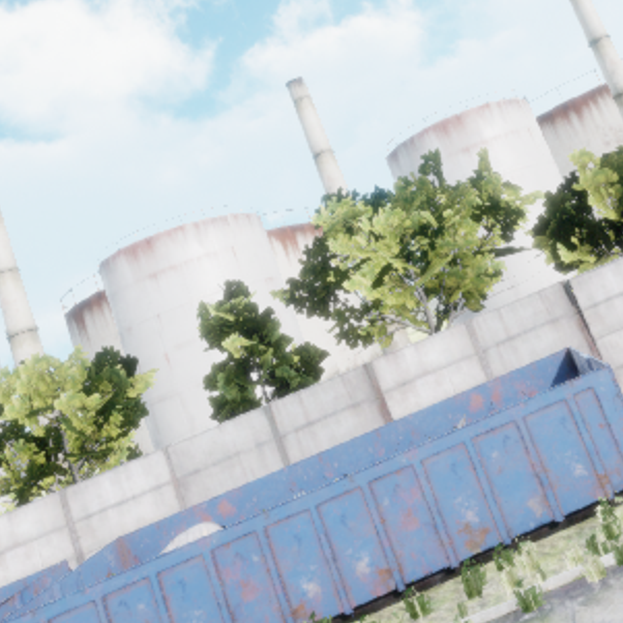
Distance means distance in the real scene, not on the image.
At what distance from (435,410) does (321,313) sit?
354 inches

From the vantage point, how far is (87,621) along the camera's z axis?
1386 cm

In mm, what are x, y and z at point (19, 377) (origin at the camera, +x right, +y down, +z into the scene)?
(-9124, 1788, 24925)

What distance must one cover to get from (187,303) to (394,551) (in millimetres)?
41392

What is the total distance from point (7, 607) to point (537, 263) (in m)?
38.5

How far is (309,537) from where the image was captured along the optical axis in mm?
12988

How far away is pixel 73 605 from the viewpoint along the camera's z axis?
1387 cm

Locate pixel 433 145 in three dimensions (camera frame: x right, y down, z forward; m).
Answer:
(9.31, -12.57, 48.57)

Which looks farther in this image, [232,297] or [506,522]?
[232,297]

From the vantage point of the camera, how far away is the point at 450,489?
40.7 feet

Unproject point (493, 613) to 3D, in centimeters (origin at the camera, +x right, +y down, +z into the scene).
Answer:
(276, 431, 1041)

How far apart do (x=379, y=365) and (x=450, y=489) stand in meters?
7.44

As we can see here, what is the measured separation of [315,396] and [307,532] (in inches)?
280

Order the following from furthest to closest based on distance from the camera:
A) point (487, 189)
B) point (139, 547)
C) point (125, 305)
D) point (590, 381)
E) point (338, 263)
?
point (125, 305) > point (338, 263) > point (487, 189) > point (139, 547) > point (590, 381)

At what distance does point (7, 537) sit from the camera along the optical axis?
22046mm

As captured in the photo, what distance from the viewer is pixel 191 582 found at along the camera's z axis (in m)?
13.5

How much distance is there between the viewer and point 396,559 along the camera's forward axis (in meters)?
12.6

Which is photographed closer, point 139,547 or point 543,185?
point 139,547

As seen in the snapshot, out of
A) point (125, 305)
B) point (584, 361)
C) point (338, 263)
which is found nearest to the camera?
point (584, 361)

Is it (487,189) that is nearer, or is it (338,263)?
(487,189)

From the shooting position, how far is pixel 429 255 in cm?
2166

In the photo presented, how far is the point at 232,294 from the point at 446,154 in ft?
91.6

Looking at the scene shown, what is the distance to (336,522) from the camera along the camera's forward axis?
12874 millimetres
